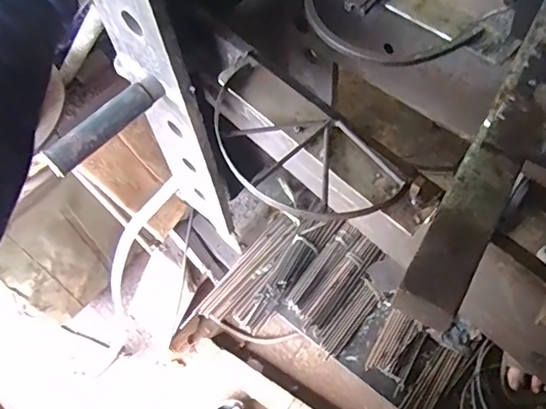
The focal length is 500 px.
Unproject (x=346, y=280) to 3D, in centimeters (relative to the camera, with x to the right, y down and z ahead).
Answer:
(15.0, 15.6, 101.8)

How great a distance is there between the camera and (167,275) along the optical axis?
4.481ft

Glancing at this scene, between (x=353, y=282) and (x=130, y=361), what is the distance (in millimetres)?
717

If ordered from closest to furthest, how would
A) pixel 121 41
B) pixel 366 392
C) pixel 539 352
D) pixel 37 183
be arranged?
1. pixel 539 352
2. pixel 121 41
3. pixel 37 183
4. pixel 366 392

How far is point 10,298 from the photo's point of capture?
4.519 feet

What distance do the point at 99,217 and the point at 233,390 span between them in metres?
0.559

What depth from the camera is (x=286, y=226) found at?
1085mm

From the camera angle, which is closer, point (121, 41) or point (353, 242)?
point (121, 41)

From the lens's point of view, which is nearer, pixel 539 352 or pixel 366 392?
pixel 539 352

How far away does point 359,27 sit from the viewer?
0.678 m

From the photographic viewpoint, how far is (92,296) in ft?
4.633

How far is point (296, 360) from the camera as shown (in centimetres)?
137.7

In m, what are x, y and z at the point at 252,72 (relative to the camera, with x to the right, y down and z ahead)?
(-0.022, -0.148, 0.563)

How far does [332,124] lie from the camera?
525 millimetres

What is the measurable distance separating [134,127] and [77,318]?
1.960 ft

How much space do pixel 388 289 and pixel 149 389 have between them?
0.736 metres

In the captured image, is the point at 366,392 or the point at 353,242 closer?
the point at 353,242

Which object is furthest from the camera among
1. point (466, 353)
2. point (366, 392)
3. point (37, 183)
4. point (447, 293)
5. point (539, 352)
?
point (366, 392)

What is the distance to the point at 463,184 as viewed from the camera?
439 millimetres

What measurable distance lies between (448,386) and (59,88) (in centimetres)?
81.9

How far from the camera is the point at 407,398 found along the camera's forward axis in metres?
0.917

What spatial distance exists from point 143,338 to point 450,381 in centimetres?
83.7

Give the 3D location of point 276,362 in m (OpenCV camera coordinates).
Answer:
(0.009, 0.433, 1.379)
